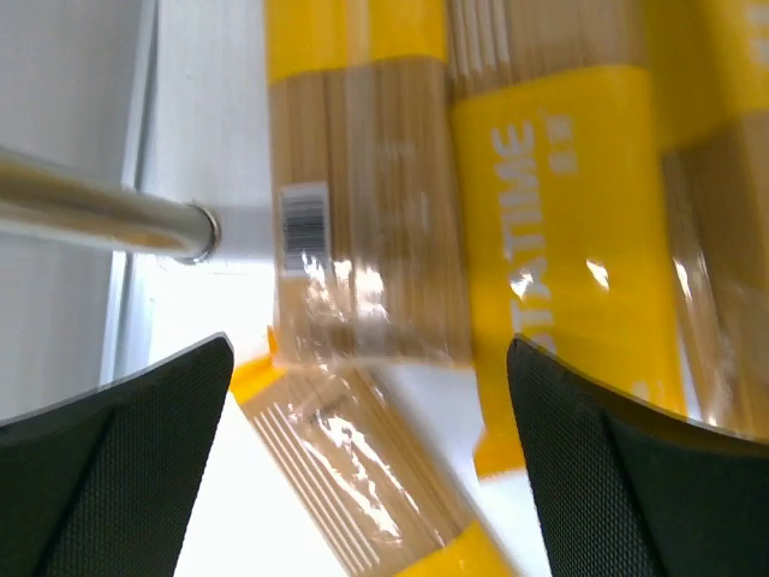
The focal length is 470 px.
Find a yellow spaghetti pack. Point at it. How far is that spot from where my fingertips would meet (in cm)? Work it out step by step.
Where the fingertips would meet: at (365, 346), depth: about 14.9 cm
Yellow spaghetti pack: at (570, 267), depth: about 18.2 cm
Forward = object depth - fingertip depth = 18.2 - 14.9 = 3.3 cm
Right of the fingertips: about 7.8 cm
Down from the fingertips: about -2.7 cm
Straight-line distance = sqrt(forward^2 + right^2 + down^2) = sqrt(3.3^2 + 7.8^2 + (-2.7)^2) = 8.9 cm
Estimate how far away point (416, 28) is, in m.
0.18
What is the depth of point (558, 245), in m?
0.18
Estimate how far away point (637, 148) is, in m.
0.18
